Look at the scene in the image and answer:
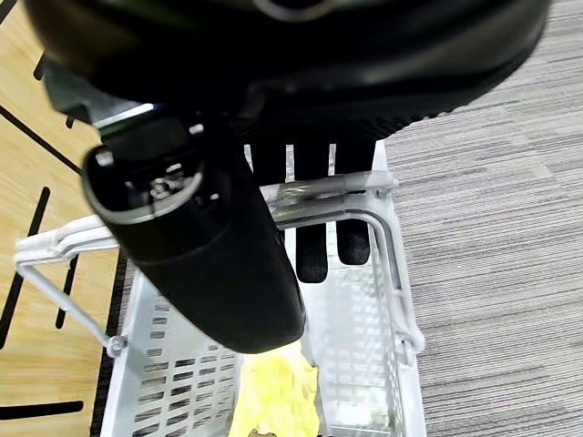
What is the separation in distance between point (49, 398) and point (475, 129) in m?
1.106

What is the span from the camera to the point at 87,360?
0.502 metres

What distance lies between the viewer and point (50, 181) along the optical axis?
1.682 feet

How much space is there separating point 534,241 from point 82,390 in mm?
946

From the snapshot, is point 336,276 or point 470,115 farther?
point 470,115

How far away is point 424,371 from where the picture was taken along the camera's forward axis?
519mm

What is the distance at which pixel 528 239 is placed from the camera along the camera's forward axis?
0.608 metres

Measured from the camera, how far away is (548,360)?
0.496 m

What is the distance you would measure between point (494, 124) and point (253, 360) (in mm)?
885

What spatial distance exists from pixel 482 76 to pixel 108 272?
2.358 ft

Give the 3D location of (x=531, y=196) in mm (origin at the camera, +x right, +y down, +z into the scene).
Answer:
(575, -75, 655)

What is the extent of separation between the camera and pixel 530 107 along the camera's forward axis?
2.568 feet

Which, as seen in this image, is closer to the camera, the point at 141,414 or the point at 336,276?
the point at 141,414

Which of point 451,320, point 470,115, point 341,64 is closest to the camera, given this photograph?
point 341,64

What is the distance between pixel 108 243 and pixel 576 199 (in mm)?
907

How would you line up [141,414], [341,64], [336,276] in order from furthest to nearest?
[336,276] → [141,414] → [341,64]

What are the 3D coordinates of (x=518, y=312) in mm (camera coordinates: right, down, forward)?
(450, 169, 541)

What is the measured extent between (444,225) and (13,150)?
86.7cm

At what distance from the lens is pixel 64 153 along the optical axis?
0.558 metres

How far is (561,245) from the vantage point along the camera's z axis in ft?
1.934

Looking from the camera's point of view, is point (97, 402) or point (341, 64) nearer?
point (341, 64)

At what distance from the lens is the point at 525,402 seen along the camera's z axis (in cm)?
47.4

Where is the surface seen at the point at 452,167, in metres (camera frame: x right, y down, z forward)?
(0.427, -0.158, 0.728)
